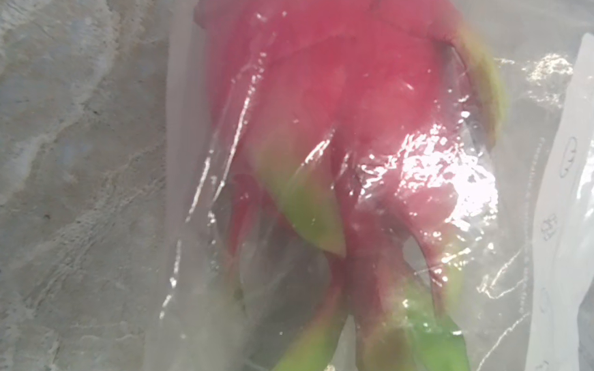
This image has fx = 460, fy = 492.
Please report the distance between the lens and pixel (x=399, y=249). Reply in plain English.
Pixel (x=399, y=249) has a depth from the camera of 14.5cm.

Which is at a greater distance from the camera, pixel (x=342, y=254) or pixel (x=58, y=321)? Reply in plain English.
Comparing pixel (x=58, y=321) and pixel (x=342, y=254), the more distant object is pixel (x=58, y=321).

Between pixel (x=19, y=164) and pixel (x=436, y=111), what's closest to the camera? Reply in plain English.
Of pixel (x=19, y=164) and pixel (x=436, y=111), nearest the camera position is pixel (x=436, y=111).

Let me know whether pixel (x=85, y=203) is farther from the camera than 10cm. (Y/N)
Y.

Kindly provide the distance between pixel (x=342, y=254) and pixel (x=436, y=111). Reply in plain English.
Straight-line distance, pixel (x=342, y=254) to pixel (x=436, y=111): 5.1cm.

